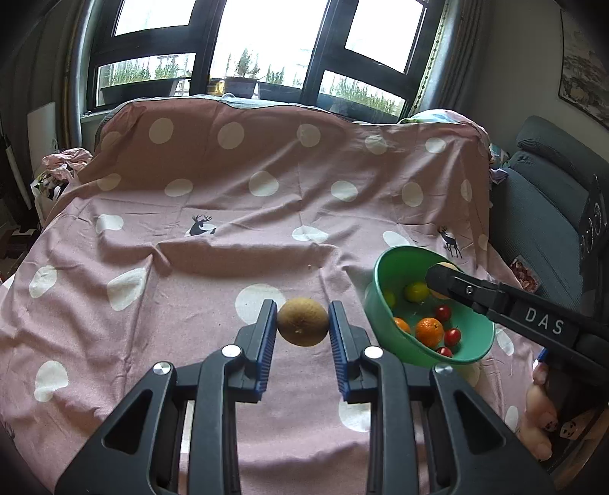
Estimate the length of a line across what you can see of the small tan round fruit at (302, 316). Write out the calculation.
Actual span ≈ 2.5 cm
Opposite edges: (302, 297), (302, 346)
Span in the image = 346 − 297 = 49 px
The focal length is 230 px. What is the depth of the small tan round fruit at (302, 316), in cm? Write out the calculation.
Distance from the camera = focal length × actual span / span in the image = 230 × 2.5 / 49 = 11.7 cm
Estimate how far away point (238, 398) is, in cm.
6.5
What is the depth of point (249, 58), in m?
0.908
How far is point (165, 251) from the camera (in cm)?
29.7
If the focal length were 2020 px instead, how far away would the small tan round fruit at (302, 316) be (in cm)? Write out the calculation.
Distance from the camera = focal length × actual span / span in the image = 2020 × 2.5 / 49 = 103.1 cm
